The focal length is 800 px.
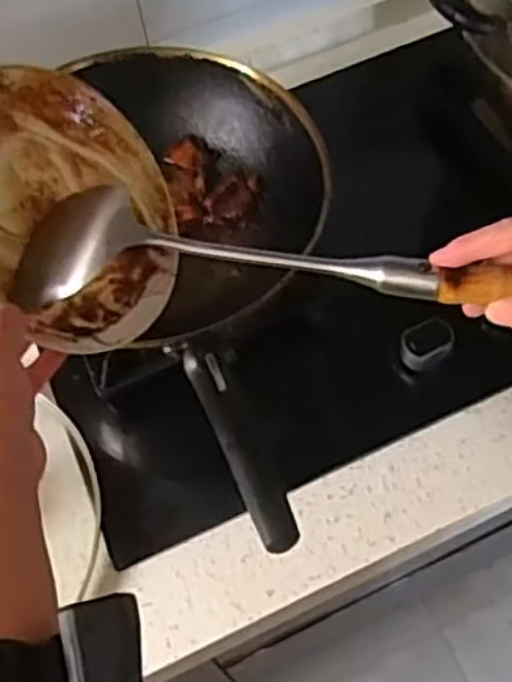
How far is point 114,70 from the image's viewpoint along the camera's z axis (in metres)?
0.768

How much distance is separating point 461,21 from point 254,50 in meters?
0.339

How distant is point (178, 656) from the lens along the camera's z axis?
66.8 centimetres

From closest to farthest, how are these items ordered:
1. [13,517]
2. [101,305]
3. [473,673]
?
[13,517] → [101,305] → [473,673]

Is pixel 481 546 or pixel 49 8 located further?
pixel 481 546

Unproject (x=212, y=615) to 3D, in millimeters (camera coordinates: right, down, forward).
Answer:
(-36, 229, 677)

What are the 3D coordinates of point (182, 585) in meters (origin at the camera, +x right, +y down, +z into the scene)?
(-0.062, 0.208, 0.688)

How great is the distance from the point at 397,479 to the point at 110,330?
0.310m

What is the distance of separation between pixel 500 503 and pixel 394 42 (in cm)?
55.2

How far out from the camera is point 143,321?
572 millimetres

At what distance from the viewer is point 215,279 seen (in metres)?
0.688

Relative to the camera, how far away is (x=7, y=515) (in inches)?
16.25

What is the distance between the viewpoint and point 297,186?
761 millimetres

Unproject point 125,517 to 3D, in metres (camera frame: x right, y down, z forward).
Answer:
(-0.142, 0.191, 0.878)

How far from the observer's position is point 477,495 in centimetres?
70.9

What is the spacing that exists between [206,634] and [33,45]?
0.595 m

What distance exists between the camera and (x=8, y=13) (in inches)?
30.99

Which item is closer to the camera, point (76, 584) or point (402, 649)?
point (76, 584)

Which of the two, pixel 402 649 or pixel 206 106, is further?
pixel 402 649

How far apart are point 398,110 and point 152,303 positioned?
1.648 feet

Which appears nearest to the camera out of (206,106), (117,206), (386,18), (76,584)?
(117,206)

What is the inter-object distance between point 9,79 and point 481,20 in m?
0.388

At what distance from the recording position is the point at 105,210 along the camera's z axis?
497 millimetres
